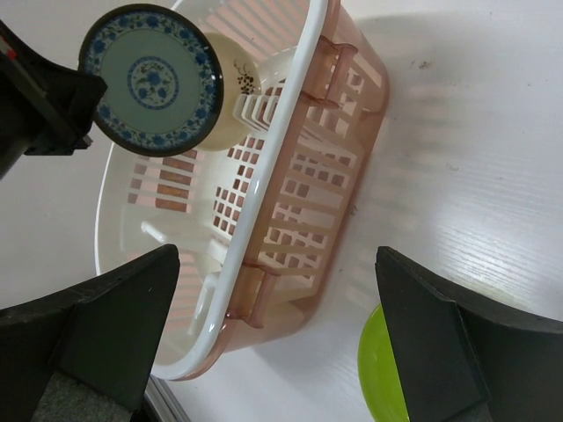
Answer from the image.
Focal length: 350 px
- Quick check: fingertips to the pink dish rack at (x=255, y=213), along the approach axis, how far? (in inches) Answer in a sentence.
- For the fingertips to be even with the pink dish rack at (x=255, y=213), the arm must advance 3.2 in.
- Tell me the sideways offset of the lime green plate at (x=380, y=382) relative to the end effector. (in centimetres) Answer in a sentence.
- The left-right offset of the lime green plate at (x=380, y=382) with respect to the end effector is 9.1 cm to the right.
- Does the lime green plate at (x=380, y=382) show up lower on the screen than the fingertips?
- Yes.
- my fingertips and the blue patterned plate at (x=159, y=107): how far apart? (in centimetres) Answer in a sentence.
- The separation between the fingertips and the blue patterned plate at (x=159, y=107) measures 29.3 cm.
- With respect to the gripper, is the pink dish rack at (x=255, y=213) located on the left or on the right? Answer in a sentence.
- The pink dish rack at (x=255, y=213) lies to the gripper's left.
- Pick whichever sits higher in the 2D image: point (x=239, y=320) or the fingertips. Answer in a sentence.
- The fingertips are higher in the 2D image.
